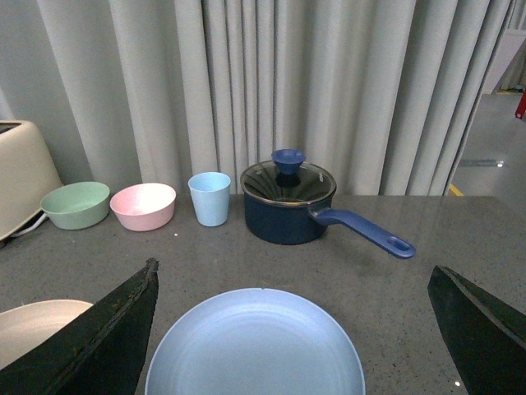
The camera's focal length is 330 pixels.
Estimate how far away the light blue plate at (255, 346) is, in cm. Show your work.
True size ≈ 21.1 cm
Edge pixels: (161, 341), (350, 341)
Size in the image = 350 − 161 = 189 px
Distance from the camera = focal length × true size / size in the image = 330 × 21.1 / 189 = 36.8 cm
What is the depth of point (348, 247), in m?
0.575
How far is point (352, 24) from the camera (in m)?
0.579
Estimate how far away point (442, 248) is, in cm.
57.9
